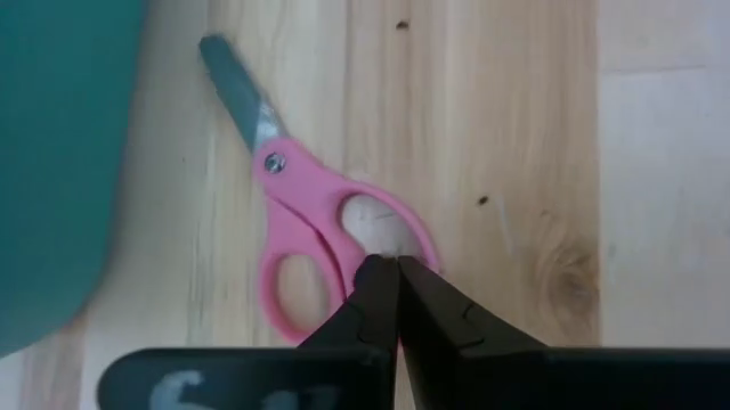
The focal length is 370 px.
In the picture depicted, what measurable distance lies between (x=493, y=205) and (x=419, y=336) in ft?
0.157

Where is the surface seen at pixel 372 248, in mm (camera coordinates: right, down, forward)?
(2, 13, 116)

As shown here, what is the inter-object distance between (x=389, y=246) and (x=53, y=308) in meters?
0.111

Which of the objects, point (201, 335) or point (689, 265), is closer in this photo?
point (689, 265)

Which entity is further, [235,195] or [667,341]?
[235,195]

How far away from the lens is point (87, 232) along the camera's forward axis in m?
0.123

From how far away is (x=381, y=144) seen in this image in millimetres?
117

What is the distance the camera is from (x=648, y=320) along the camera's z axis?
98mm

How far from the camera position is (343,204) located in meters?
0.118

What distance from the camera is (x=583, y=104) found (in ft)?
0.345

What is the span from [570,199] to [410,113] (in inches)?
2.11

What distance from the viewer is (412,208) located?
0.114 m

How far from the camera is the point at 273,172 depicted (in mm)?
121

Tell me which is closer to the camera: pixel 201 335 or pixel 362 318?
pixel 362 318

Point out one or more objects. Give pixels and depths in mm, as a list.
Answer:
- pink scissors [308,216]: 118 mm

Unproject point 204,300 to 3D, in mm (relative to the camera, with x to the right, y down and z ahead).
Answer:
(-56, 32, 127)

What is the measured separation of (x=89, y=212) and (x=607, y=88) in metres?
0.166

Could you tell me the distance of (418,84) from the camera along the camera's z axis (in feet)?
0.381
